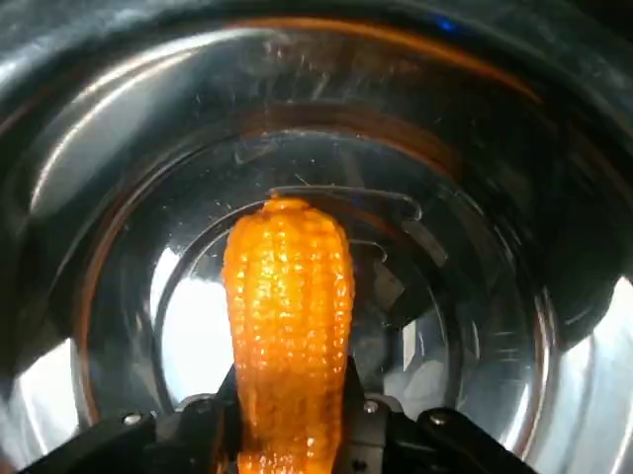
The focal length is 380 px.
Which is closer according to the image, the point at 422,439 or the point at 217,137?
the point at 422,439

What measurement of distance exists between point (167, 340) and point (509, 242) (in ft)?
0.52

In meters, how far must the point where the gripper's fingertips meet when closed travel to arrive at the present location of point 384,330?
0.04

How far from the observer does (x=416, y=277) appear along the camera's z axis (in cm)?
16.8

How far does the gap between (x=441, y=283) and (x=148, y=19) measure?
0.14 m

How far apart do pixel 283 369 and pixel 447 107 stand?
0.333 feet

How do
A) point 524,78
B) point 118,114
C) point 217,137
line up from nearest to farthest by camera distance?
point 524,78 < point 118,114 < point 217,137

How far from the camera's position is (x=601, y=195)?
115 mm

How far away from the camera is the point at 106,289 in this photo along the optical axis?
171 mm

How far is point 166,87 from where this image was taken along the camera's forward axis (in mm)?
130

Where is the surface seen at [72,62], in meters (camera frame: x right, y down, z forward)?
(-0.066, -0.047, 0.102)

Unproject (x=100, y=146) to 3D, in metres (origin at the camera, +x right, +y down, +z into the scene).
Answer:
(-0.079, -0.034, 0.139)

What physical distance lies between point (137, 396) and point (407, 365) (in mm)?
125

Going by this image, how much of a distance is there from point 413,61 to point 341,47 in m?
0.02

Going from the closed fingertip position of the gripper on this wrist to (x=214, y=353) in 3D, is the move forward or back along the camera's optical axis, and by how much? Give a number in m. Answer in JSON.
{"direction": "forward", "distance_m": 0.022}

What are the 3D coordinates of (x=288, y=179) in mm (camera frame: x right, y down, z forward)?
(-13, -26, 167)

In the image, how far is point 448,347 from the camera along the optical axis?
16.9cm

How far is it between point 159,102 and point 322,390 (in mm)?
112

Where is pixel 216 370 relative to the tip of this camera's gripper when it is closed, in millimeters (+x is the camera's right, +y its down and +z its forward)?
(-39, 7, 21)

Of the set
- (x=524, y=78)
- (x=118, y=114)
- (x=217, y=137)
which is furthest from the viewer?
(x=217, y=137)

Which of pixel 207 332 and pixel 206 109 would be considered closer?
pixel 206 109

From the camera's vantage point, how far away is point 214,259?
0.17 meters

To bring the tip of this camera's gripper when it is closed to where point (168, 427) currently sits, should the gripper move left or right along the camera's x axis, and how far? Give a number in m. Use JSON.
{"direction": "left", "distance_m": 0.031}

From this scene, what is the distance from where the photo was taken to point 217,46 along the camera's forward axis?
121 millimetres

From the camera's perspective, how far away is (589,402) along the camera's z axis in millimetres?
142

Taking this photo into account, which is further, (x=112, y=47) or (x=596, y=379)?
(x=596, y=379)

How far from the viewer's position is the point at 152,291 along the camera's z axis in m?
0.18
